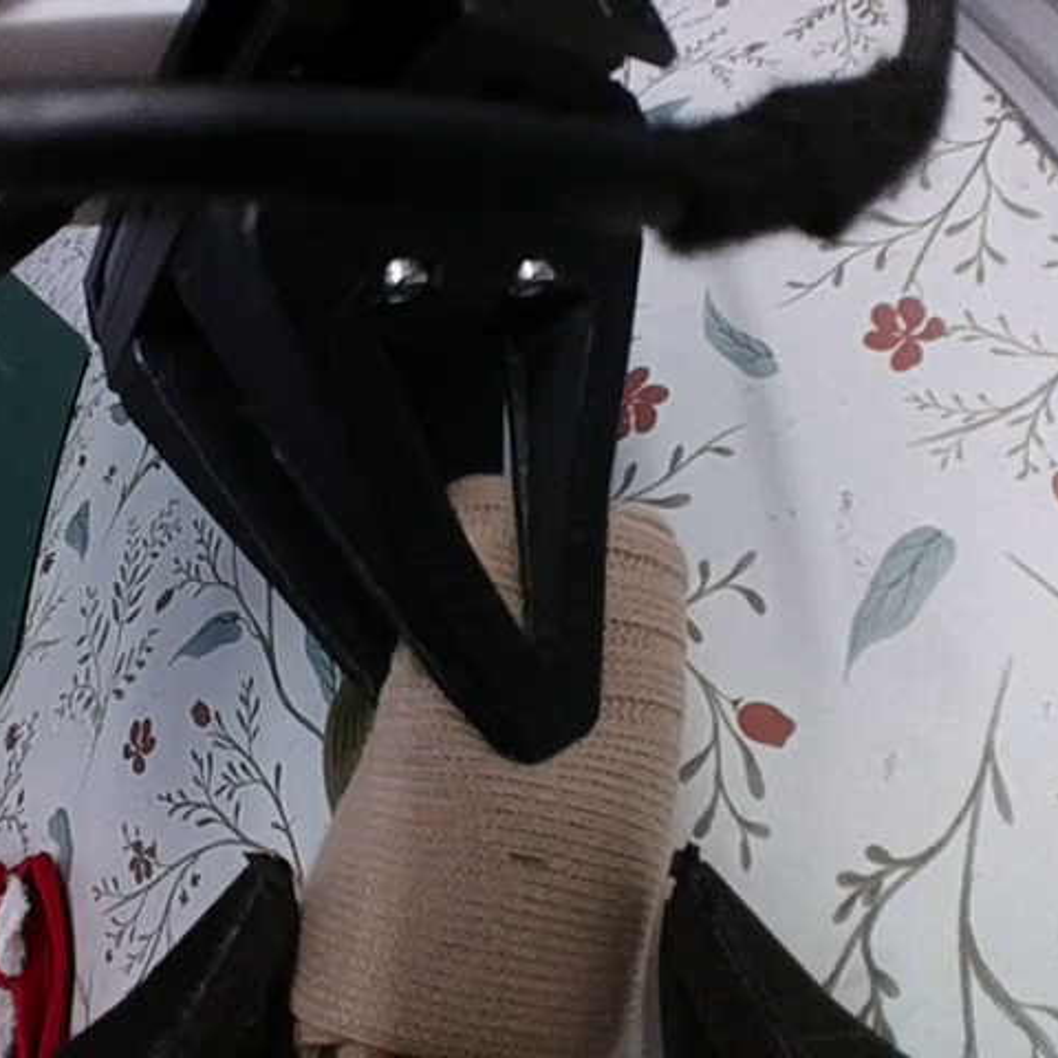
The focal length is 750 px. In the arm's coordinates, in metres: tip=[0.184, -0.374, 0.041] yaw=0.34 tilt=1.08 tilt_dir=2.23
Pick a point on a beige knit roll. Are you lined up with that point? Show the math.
Beige knit roll: at (479, 904)
Spot straight below the gripper: (478, 897)
Gap right in the picture ≈ 0.006 m
Gap up in the picture ≈ -0.001 m
Picture right, in the arm's axes = (cos(yaw), sin(yaw)) = (cos(0.34), sin(0.34)) = (0.943, 0.333)
Picture up, in the arm's axes = (-sin(yaw), cos(yaw)) = (-0.333, 0.943)
Move = gap right * picture right + gap up * picture up = 0.006 * (0.943, 0.333) + (-0.001) * (-0.333, 0.943) = (0.006, 0.001) m
Target = tip + move = (0.184, -0.374) + (0.006, 0.001) = (0.190, -0.373) m
Distance to move = sqrt(0.006^2 + 0.001^2) = 0.006 m
Lined up (within 0.02 m)? 0.006 < 0.02, so yes
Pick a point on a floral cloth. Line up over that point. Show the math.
Floral cloth: at (907, 430)
Spot straight below the gripper: (478, 897)
Gap right in the picture ≈ 0.074 m
Gap up in the picture ≈ 0.078 m
Picture right, in the arm's axes = (cos(yaw), sin(yaw)) = (cos(0.34), sin(0.34)) = (0.943, 0.333)
Picture up, in the arm's axes = (-sin(yaw), cos(yaw)) = (-0.333, 0.943)
Move = gap right * picture right + gap up * picture up = 0.074 * (0.943, 0.333) + 0.078 * (-0.333, 0.943) = (0.044, 0.098) m
Target = tip + move = (0.184, -0.374) + (0.044, 0.098) = (0.228, -0.276) m
Distance to move = sqrt(0.044^2 + 0.098^2) = 0.107 m
Already lined up (within 0.02 m)? 0.107 >= 0.02, so no
